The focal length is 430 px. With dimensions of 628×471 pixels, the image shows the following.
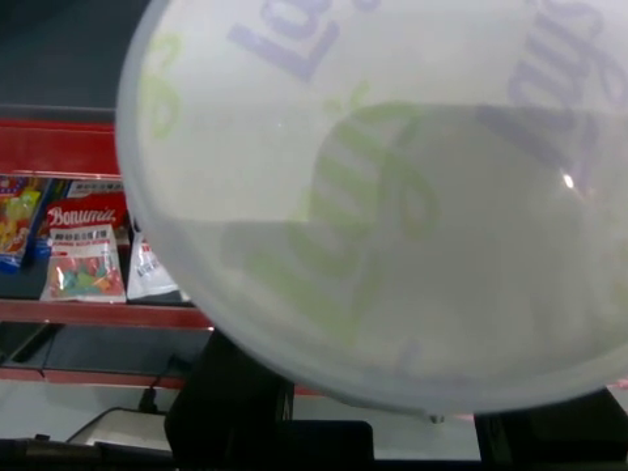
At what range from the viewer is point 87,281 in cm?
67.2

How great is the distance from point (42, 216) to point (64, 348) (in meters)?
0.481

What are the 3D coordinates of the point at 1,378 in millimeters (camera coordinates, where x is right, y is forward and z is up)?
(-758, 1074, -349)

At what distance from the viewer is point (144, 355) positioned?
103.6 centimetres

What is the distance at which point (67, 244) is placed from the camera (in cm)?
67.6

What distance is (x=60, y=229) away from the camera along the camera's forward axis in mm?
683

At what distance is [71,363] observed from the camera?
1.043 metres

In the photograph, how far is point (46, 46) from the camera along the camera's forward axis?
12.23 inches

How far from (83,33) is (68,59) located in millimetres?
30

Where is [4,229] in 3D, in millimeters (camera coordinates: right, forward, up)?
(-487, 696, 9)

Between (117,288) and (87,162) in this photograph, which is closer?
(87,162)

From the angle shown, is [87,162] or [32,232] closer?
[87,162]

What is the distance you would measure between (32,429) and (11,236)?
24.73 inches

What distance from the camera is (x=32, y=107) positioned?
283 mm

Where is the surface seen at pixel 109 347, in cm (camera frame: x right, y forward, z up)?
(-49.1, 104.7, -27.0)

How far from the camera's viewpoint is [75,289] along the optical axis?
2.205 feet

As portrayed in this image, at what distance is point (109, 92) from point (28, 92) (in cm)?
5.4

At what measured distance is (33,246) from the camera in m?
0.702

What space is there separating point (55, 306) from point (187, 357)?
409 mm
